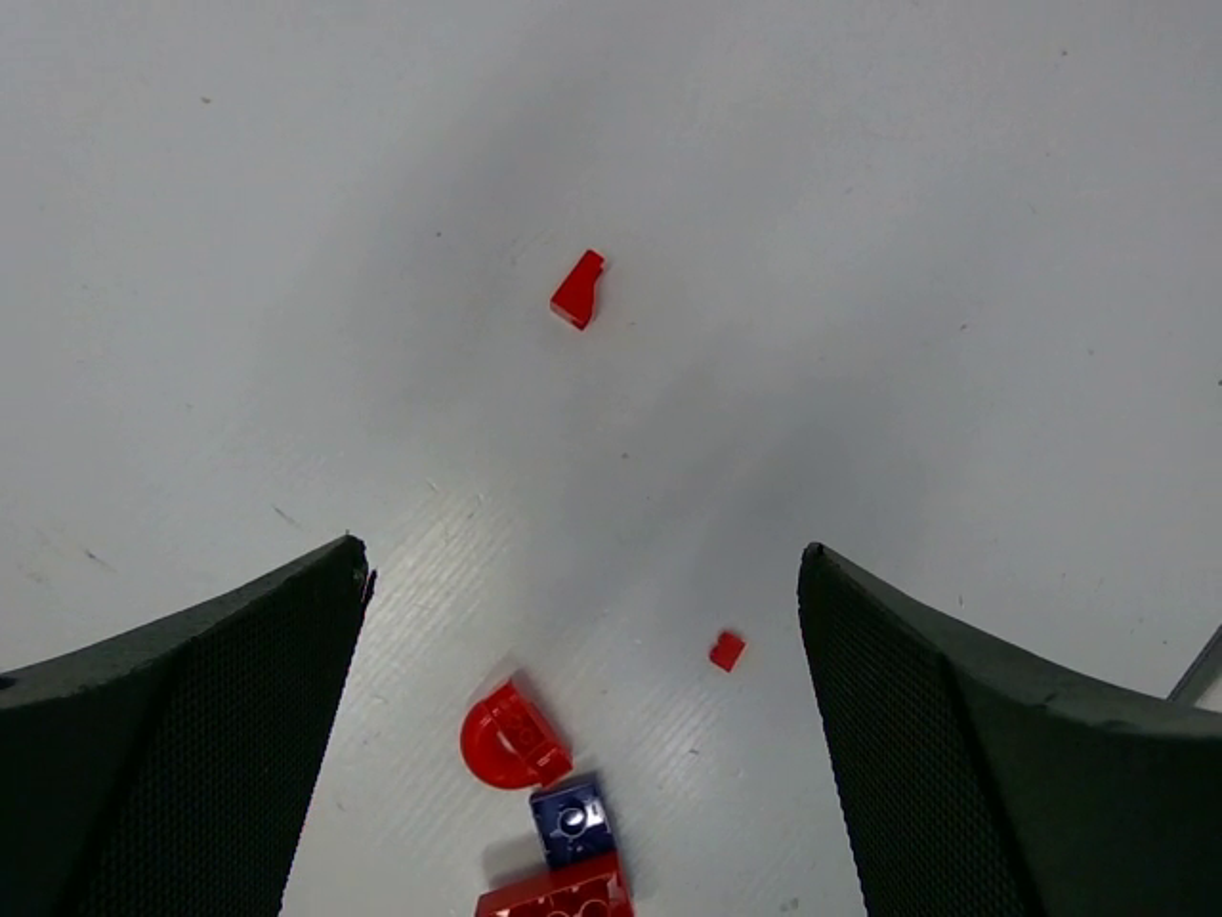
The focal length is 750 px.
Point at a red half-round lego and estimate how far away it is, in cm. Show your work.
Location: (508, 736)
Opposite edges: (478, 701), (540, 786)
Size in the image = sqrt((540 - 478)^2 + (786 - 701)^2) = 105 px
True size ≈ 4.9 cm
Distance from the camera = focal length * true size / size in the image = 750 * 4.9 / 105 = 35.0 cm
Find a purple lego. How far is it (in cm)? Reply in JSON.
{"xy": [573, 822], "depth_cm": 33.2}
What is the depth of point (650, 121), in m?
0.376
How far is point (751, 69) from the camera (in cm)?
38.2
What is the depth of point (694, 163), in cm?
37.5
